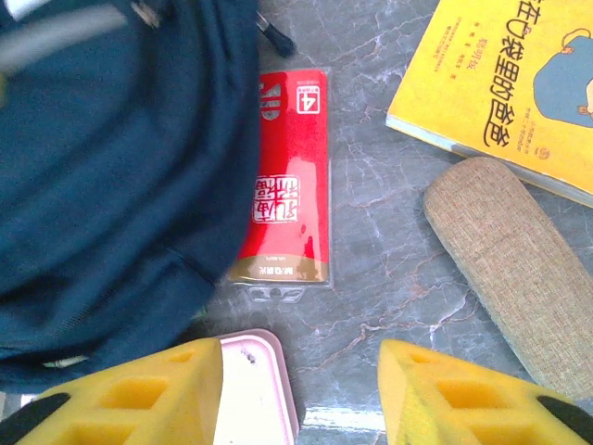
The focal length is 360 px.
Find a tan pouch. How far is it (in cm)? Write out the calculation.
Position in the image: (519, 269)
Edge pixels: (483, 307), (570, 249)
Span in pixels = √((570 - 483)² + (307 - 249)²) = 105 px
Actual span ≈ 6.2 cm
Depth = focal length × actual span / span in pixels = 360 × 6.2 / 105 = 21.3 cm
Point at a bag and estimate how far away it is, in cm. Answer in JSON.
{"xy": [103, 158], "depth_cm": 19.3}
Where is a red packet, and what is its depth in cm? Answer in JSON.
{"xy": [285, 185], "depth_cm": 27.3}
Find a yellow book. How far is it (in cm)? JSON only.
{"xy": [500, 83], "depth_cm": 24.5}
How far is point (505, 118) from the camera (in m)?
0.242
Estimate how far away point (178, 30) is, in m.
0.221
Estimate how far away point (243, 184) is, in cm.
24.1
